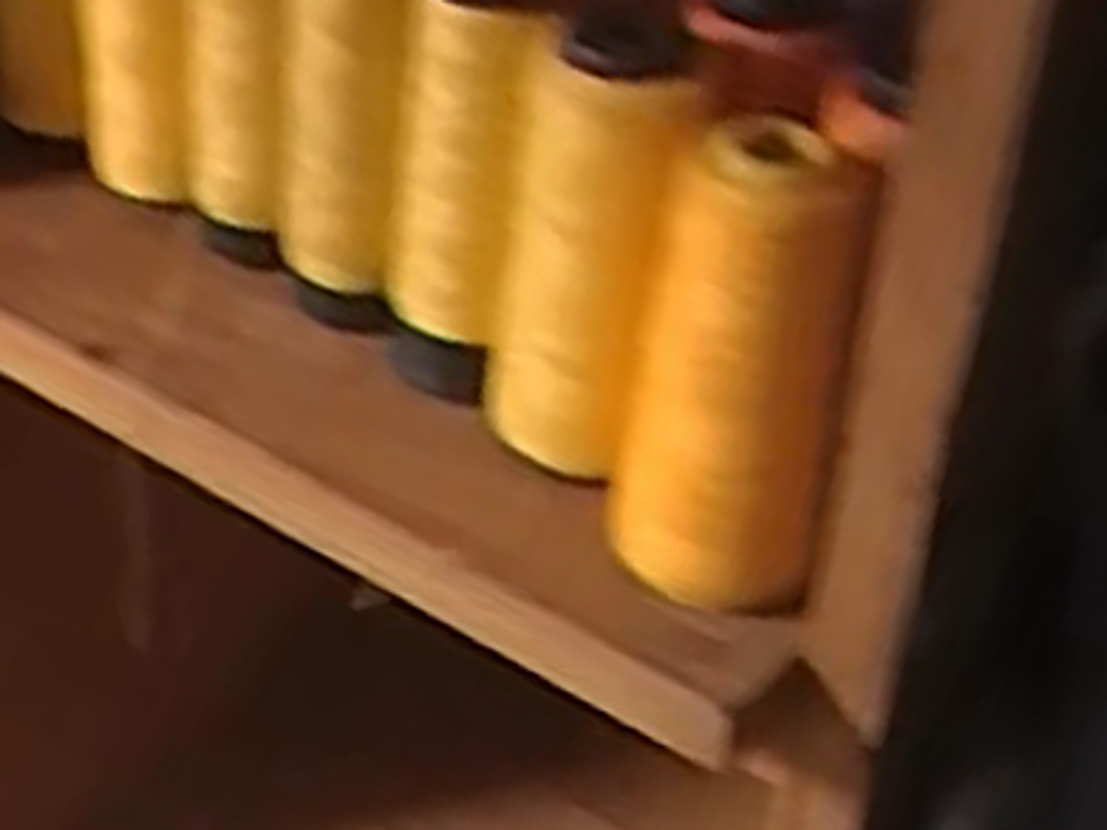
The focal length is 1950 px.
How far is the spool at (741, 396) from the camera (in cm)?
43.4
